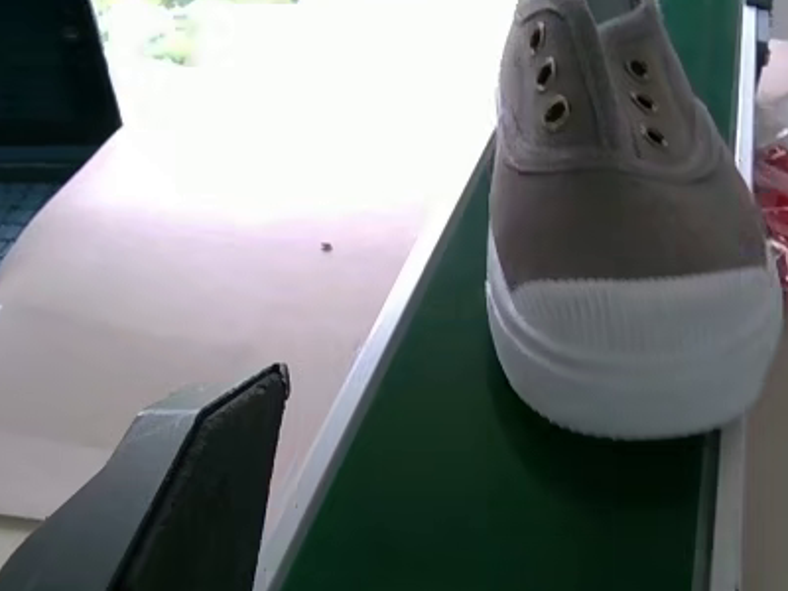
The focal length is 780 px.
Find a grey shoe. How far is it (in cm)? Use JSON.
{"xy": [633, 290], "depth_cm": 15.8}
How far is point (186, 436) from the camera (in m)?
0.075
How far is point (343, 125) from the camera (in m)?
0.448
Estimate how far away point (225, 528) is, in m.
0.079
